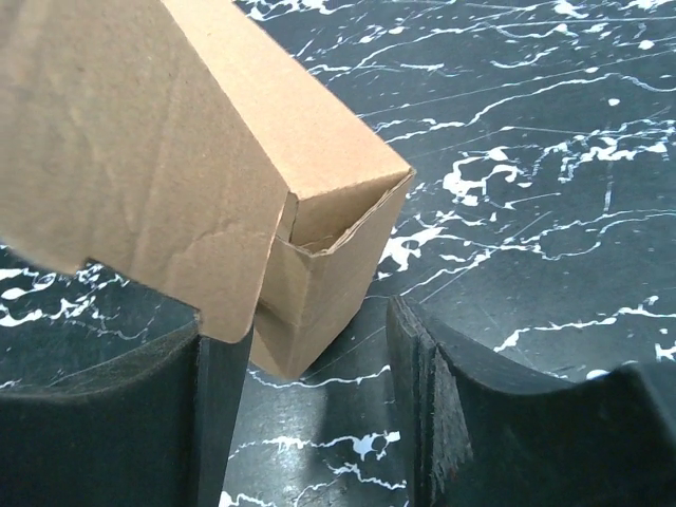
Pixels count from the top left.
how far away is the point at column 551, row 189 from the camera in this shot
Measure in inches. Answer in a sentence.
The point at column 551, row 189 has a depth from the camera of 8.7 in.
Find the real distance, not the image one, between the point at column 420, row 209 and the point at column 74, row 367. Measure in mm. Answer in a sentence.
The point at column 74, row 367 lies at a distance from the point at column 420, row 209 of about 213 mm.
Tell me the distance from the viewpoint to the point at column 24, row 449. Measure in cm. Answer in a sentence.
The distance between the lens and the point at column 24, row 449 is 4.7 cm.
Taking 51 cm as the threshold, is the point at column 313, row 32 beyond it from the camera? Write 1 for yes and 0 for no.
0
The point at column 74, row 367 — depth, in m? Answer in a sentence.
The point at column 74, row 367 is at a depth of 0.231 m.
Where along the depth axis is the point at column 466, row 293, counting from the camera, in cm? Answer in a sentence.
The point at column 466, row 293 sits 20.7 cm from the camera.
